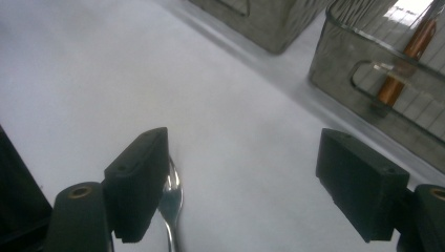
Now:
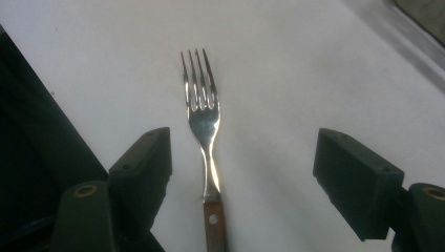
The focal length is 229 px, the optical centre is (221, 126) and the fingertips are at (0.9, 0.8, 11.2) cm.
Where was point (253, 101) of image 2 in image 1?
[210, 179]
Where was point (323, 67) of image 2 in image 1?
[267, 142]
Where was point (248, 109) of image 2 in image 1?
[205, 187]
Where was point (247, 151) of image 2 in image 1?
[207, 225]
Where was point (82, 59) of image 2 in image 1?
[68, 155]
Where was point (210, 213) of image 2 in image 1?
out of view
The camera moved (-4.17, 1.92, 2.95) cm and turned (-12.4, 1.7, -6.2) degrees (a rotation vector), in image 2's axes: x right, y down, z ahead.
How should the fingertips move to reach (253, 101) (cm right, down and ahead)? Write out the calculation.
Same point in image 1: (210, 179)
Lens distortion: small
Corrected for the turn = (210, 179) rotated by (12.4, -1.7, 6.2) degrees = (201, 127)
Parallax in x = 201 - 253 = -52 px
Pixels from centre = 201 - 221 = -20 px
Depth = (focal length × move right - pixels from centre × move ahead) / parallax = (229 × (-4.17) - (-20) × 2.95) / (-52) = (-954.93 - (-59)) / (-52) = -895.93 / (-52) = 17.2 cm
Right of the camera = (x - centre x) × depth / focal length = (253 - 221) × 17.2 / 229 = 2.4 cm
Down from the camera = (y - centre y) × depth / focal length = (101 - 126) × 17.2 / 229 = -1.9 cm
Offset = (right, down, depth) - fingertips = (2.4, -1.9, 17.2) - (0.9, 0.8, 11.2) = (1.5, -2.7, 6.0) cm
Between the fingers? no
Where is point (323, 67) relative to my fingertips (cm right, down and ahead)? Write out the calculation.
Same point in image 1: (267, 142)
Lens distortion: small
Corrected for the turn = (267, 142) rotated by (12.4, -1.7, 6.2) degrees = (261, 97)
Parallax in x = 261 - 323 = -62 px
Pixels from centre = 261 - 221 = 40 px
Depth = (focal length × move right - pixels from centre × move ahead) / parallax = (229 × (-4.17) - 40 × 2.95) / (-62) = (-954.93 - 118) / (-62) = -1072.93 / (-62) = 17.3 cm
Right of the camera = (x - centre x) × depth / focal length = (323 - 221) × 17.3 / 229 = 7.7 cm
Down from the camera = (y - centre y) × depth / focal length = (67 - 126) × 17.3 / 229 = -4.5 cm
Offset = (right, down, depth) - fingertips = (7.7, -4.5, 17.3) - (0.9, 0.8, 11.2) = (6.8, -5.3, 6.1) cm
Between the fingers? no
